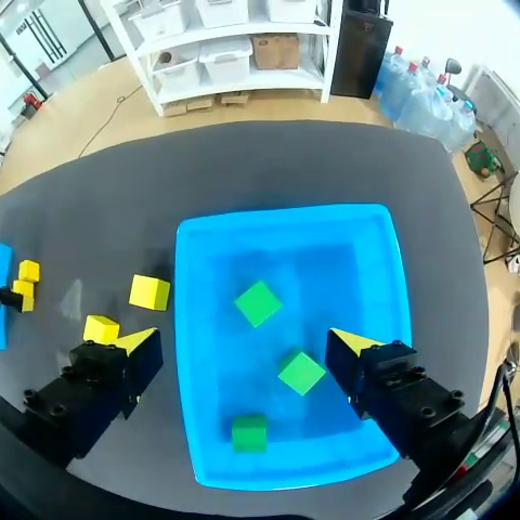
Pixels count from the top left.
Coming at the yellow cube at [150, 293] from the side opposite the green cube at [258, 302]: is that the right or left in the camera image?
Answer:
left
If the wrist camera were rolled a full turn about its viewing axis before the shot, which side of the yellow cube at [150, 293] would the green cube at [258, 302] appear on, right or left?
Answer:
right
